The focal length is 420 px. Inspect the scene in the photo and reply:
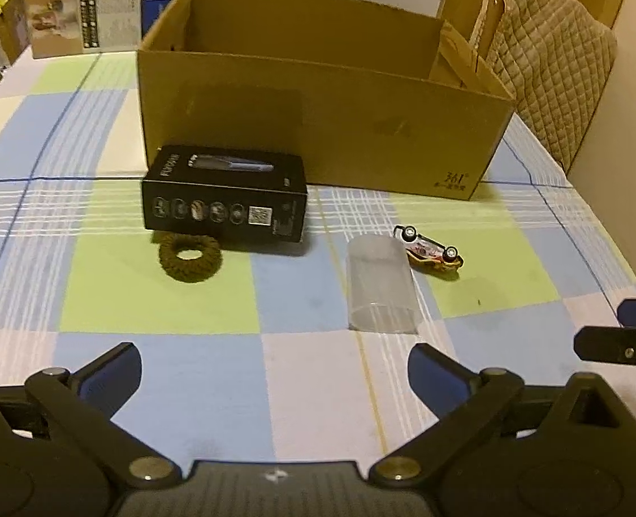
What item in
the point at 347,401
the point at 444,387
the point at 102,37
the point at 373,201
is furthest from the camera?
the point at 102,37

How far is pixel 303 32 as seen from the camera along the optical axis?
0.47 metres

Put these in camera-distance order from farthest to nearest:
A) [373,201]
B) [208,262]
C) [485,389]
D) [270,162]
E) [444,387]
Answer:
[373,201] → [270,162] → [208,262] → [444,387] → [485,389]

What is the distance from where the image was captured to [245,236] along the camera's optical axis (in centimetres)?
32.7

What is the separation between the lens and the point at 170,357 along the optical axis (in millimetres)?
267

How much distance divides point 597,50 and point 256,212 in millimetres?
977

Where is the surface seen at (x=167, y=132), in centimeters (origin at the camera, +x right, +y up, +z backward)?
(-13.2, 11.1, -34.4)

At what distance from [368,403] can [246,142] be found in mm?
239

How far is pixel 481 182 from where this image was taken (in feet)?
1.54

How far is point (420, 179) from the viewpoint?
0.41m

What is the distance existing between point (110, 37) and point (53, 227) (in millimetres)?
359

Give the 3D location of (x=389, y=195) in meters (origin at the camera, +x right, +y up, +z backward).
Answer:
(0.072, 0.063, -0.420)

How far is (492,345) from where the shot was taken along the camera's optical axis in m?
0.32

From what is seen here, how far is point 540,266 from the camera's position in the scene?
1.301ft

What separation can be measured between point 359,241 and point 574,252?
272mm

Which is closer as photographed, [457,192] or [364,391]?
[364,391]

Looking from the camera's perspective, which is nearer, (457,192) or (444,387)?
(444,387)

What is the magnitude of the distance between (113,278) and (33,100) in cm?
32.5

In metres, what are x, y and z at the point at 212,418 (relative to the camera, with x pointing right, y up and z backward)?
(-0.065, -0.101, -0.247)

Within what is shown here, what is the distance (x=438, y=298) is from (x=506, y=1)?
0.68m

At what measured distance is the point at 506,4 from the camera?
0.66 m

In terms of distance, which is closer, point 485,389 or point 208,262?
point 485,389

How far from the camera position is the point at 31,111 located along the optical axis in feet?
1.34
